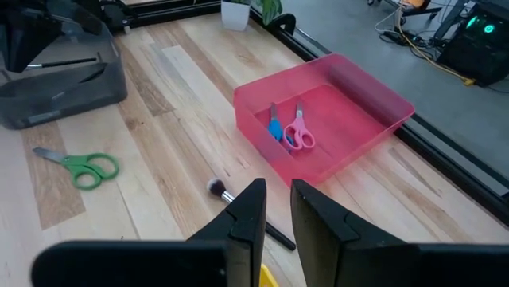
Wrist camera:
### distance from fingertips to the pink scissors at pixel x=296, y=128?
339 mm

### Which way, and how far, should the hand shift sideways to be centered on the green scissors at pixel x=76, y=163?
Left: 257 mm

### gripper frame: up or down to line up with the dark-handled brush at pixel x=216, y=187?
Down

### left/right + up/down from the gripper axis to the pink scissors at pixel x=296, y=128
Right: 59 mm and down: 73 mm

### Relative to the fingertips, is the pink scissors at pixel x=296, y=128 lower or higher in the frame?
Higher

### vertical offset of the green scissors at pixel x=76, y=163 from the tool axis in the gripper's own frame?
Down: 93 mm

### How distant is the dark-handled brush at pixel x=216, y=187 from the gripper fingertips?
250 mm

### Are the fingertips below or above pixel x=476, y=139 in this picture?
Below

